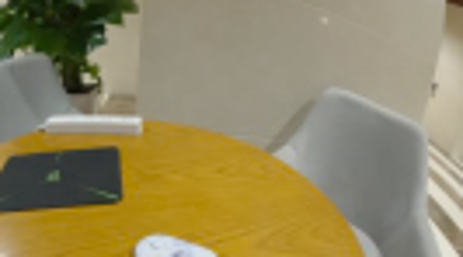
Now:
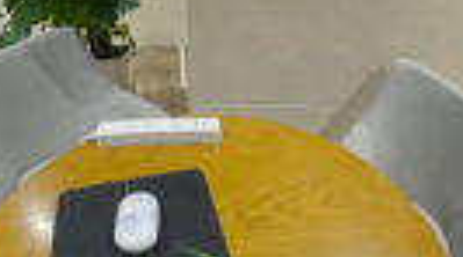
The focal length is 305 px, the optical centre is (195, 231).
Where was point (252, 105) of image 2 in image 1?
hidden
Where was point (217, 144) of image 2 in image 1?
[138, 135]
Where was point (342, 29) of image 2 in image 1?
[275, 63]
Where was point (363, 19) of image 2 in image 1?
[296, 53]
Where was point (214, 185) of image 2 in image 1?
[125, 157]
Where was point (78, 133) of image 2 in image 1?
hidden
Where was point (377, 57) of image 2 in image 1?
[310, 89]
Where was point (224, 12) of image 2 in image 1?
[170, 47]
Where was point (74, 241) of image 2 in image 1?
[9, 182]
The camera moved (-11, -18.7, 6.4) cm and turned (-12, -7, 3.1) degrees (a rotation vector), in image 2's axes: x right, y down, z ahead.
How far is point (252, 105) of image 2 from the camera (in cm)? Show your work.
In image 1: hidden, so can't triangulate
Depth ≈ 101.1 cm
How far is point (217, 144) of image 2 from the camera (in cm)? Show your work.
In image 1: (138, 135)
Lens distortion: too large to triangulate
Depth ≈ 55.6 cm
